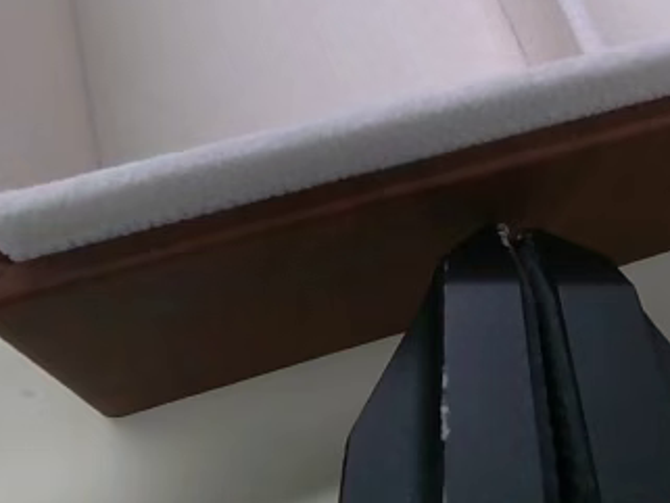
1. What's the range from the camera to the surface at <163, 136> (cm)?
Roughly 14.1 cm.
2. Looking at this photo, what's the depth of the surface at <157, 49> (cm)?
Roughly 14.8 cm.
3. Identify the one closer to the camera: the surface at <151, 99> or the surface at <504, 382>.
The surface at <504, 382>.
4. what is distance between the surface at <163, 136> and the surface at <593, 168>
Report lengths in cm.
Roughly 7.7 cm.
